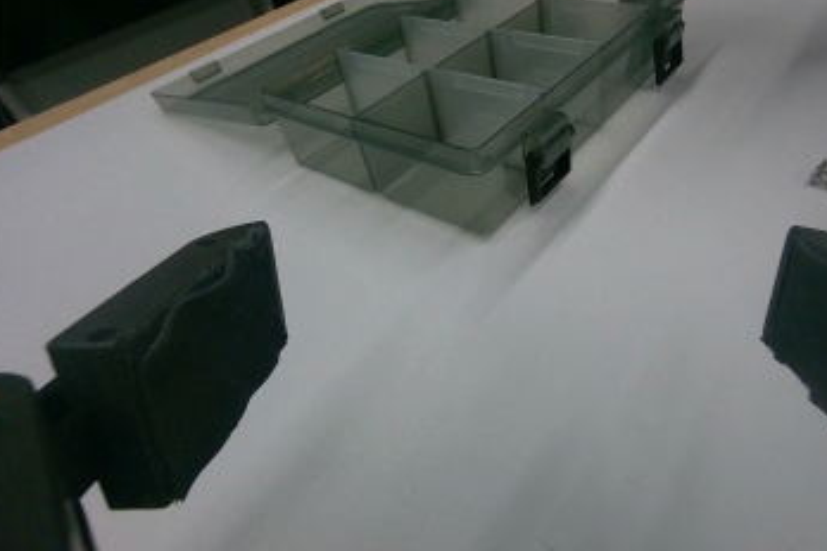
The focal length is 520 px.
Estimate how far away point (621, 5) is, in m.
0.261
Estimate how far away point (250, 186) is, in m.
0.260
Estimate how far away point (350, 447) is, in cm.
15.1
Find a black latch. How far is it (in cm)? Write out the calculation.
Pixel: (545, 143)
Edge pixels: (548, 117), (548, 191)
Size in the image = 191 - 117 = 74 px
Real size ≈ 3.0 cm
Depth = focal length × real size / size in the image = 520 × 3.0 / 74 = 21.1 cm
